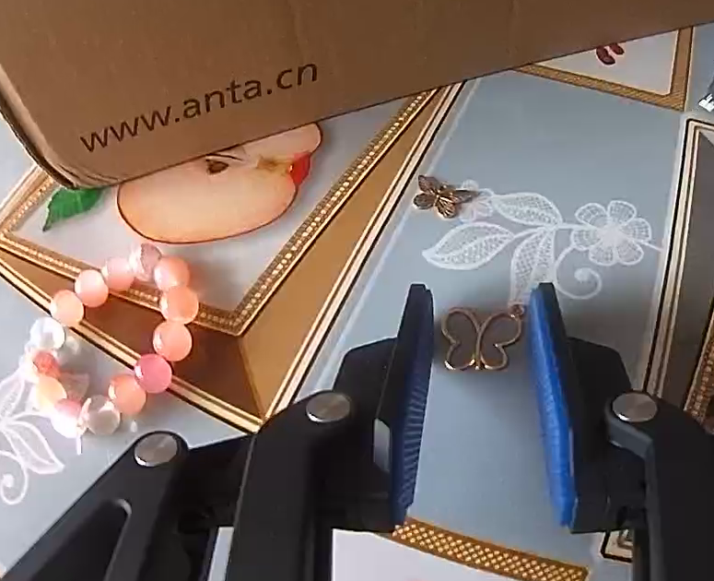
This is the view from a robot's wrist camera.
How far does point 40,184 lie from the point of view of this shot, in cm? around 18.1 centimeters
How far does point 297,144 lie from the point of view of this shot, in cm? around 16.9 centimeters
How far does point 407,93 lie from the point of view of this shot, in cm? around 17.0 centimeters
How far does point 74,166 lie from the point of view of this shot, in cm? around 16.1 centimeters
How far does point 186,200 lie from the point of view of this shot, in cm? around 16.6 centimeters
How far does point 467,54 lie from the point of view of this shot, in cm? around 16.1 centimeters
